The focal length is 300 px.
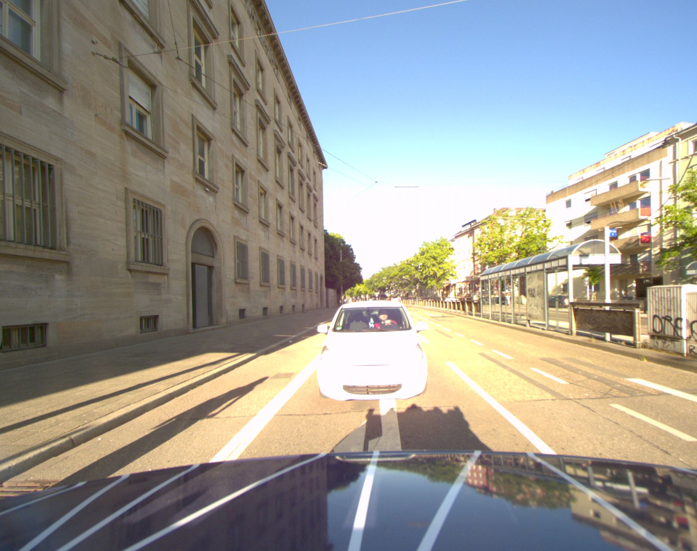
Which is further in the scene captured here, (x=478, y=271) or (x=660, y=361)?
(x=478, y=271)

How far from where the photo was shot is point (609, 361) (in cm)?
623

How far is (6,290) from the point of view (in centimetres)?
671

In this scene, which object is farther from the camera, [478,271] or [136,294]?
[478,271]

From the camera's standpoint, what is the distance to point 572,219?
122 ft

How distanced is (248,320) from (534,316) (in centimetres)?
1437

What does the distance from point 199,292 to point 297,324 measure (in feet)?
19.3

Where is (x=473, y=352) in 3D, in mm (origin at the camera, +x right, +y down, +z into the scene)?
(3625, 2196, 8131)

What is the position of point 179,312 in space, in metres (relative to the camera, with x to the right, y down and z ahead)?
(-6.22, 1.41, 11.78)

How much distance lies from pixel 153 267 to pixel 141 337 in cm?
241

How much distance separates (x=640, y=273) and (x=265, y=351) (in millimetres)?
36427

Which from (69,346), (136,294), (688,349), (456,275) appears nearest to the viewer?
(688,349)

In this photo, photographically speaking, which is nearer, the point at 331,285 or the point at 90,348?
the point at 90,348

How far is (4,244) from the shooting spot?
22.6 ft

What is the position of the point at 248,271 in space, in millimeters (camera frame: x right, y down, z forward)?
(-5573, -164, 17857)

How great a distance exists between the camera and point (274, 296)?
21819mm

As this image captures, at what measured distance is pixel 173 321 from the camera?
1142 cm

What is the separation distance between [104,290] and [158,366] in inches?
121

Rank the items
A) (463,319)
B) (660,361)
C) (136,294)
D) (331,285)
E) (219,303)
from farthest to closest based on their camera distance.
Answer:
(331,285) → (463,319) → (219,303) → (136,294) → (660,361)

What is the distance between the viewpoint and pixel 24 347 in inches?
273

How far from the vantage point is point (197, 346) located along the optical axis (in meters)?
10.3

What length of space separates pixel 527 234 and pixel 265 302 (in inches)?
1397

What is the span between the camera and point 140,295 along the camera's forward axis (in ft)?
33.0
